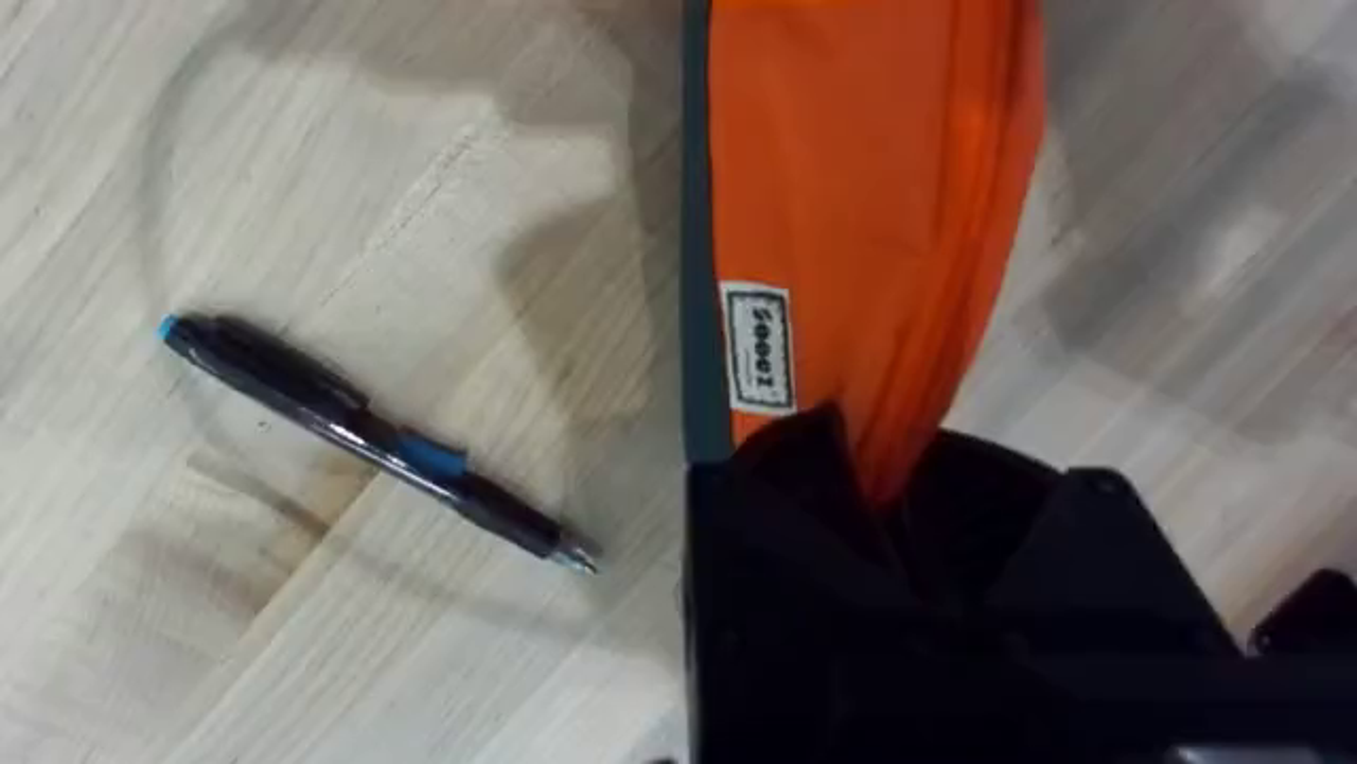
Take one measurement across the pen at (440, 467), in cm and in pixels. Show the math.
True size ≈ 14.3 cm
Edge pixels: (170, 316), (590, 551)
Apparent size = √((590 − 170)² + (551 − 316)²) = 481 px
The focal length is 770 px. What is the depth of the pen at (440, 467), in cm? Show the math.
Depth = focal length × true size ÷ apparent size = 770 × 14.3 ÷ 481 = 22.9 cm
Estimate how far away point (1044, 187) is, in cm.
25.5
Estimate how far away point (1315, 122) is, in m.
0.27
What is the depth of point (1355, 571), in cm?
32.7
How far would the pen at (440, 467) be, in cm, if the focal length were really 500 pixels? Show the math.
Depth = focal length × true size ÷ apparent size = 500 × 14.3 ÷ 481 = 14.9 cm
